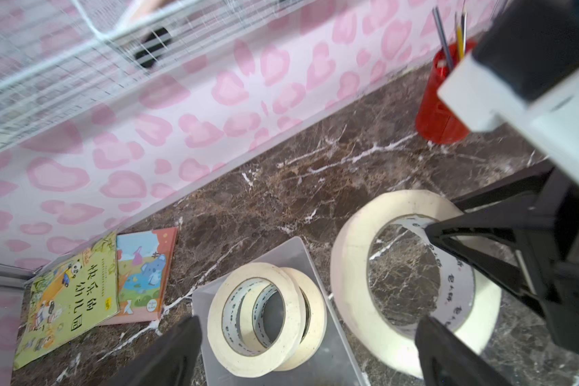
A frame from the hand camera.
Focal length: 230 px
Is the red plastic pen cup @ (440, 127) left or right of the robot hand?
right
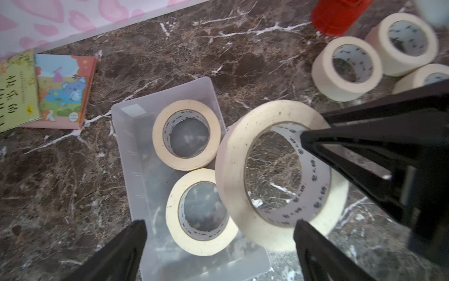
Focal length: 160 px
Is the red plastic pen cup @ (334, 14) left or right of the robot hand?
right
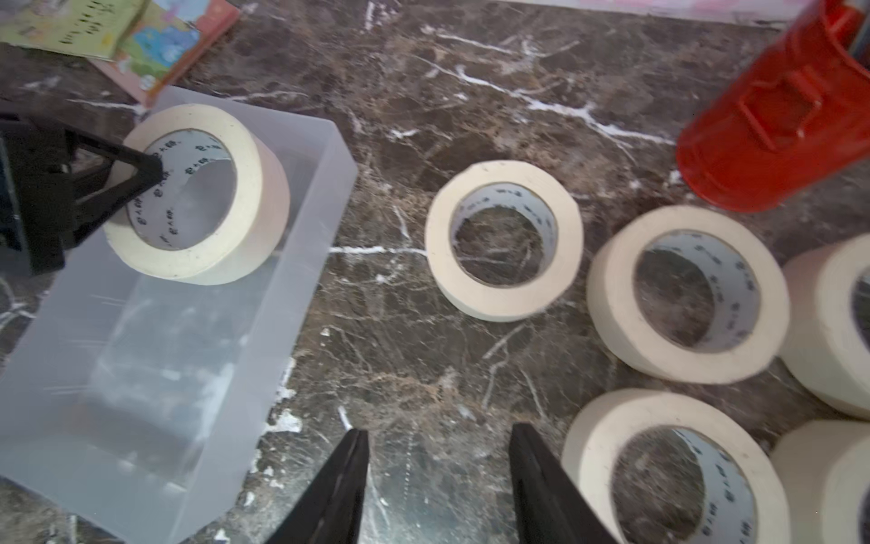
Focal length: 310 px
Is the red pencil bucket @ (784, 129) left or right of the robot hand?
right
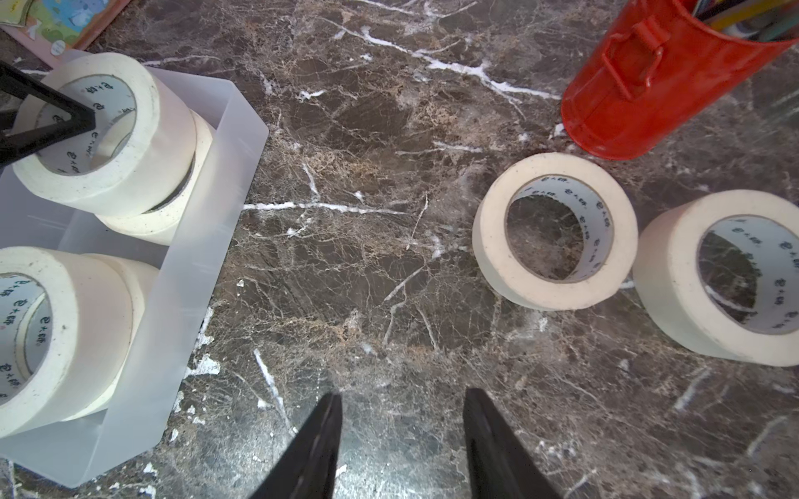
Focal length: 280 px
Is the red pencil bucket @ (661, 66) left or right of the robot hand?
right
